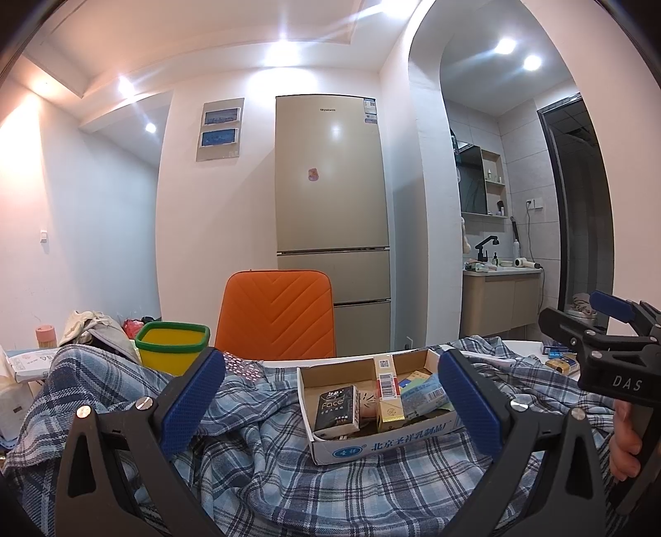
| camera depth of the beige fridge at 333,207 | 112.3 cm. |
| farther item, the rumpled blue plaid cloth at 265,459 vs the black pack at 336,409 | The black pack. |
| the point at 467,203 camera distance | 171.7 cm. |
| the orange chair at 277,314 depth estimate | 71.2 cm. |
| camera-nearest of the shallow cardboard box at 384,444 and the point at 444,122 | The shallow cardboard box at 384,444. |
| camera distance the point at 268,93 minus the point at 290,211 | 38.9 cm. |
| the point at 427,175 camera range | 125.3 cm. |
| the point at 390,392 camera distance | 24.3 cm. |
